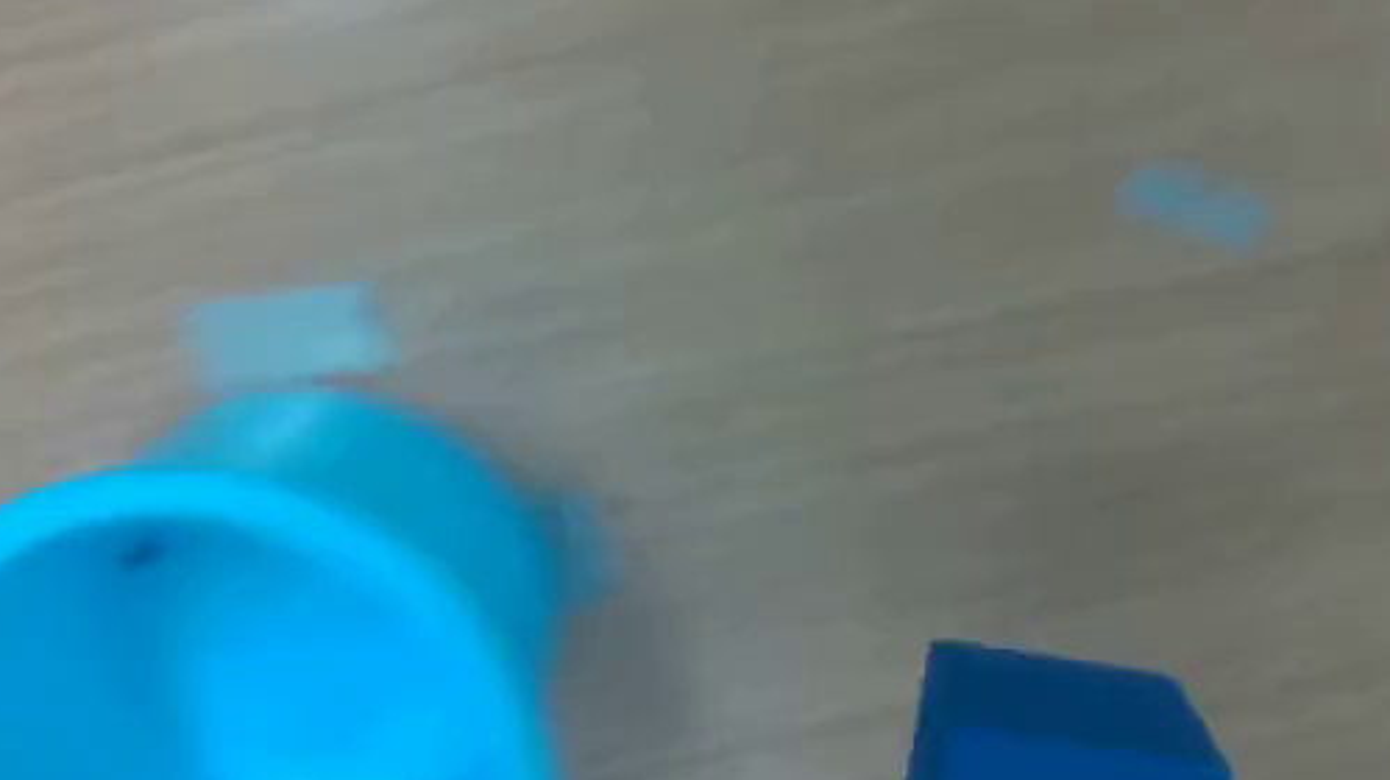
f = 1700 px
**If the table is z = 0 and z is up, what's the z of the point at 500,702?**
Its height is 7.2 cm.

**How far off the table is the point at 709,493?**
Its height is 0.0 cm.

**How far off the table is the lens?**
The camera is at 28.8 cm.

